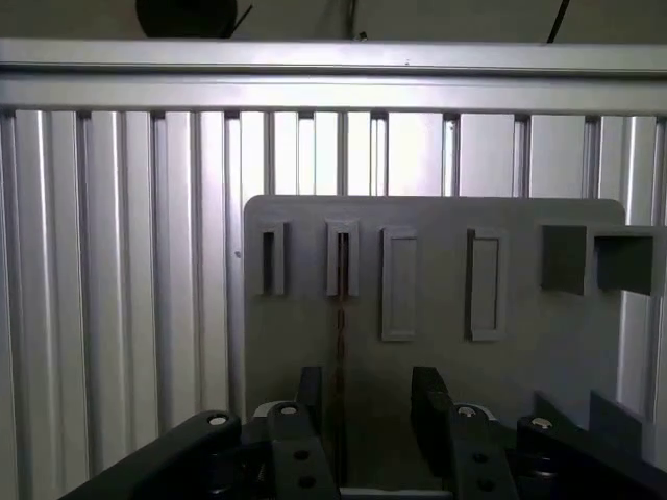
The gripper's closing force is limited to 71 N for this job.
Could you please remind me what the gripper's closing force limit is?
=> The closing force limit is 71 N.
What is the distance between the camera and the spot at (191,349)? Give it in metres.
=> 0.226 m
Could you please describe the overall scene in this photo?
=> A dark two-fingered gripper reaches in from the bottom of the view, over a grey board with several raised rectangular holders and slots. The board rests on a silvery, grooved surface, and a few dark items are partly visible beyond its far edge.
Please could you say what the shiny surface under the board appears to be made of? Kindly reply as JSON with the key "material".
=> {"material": "metal"}
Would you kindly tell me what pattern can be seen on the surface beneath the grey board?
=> It has a pattern of long, parallel grooves and ridges.
